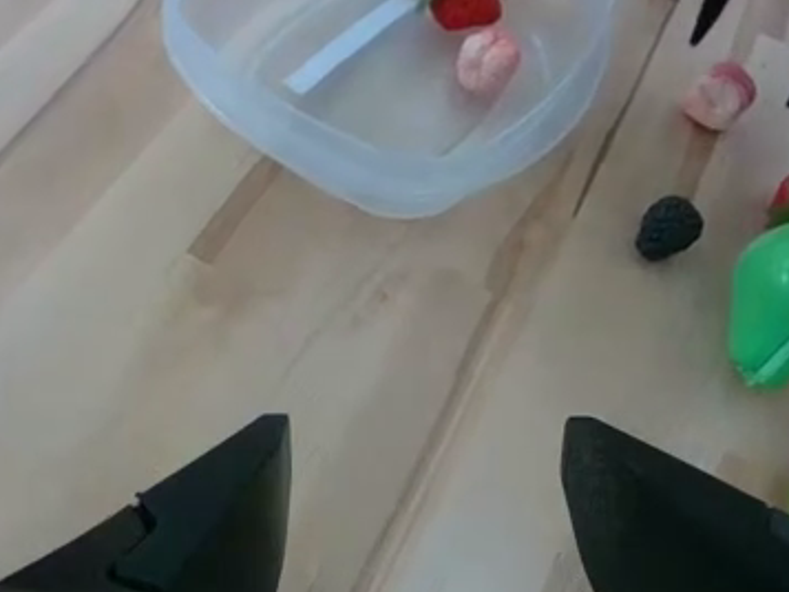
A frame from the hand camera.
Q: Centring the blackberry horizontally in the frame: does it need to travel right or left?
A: left
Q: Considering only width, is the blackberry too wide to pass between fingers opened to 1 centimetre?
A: yep
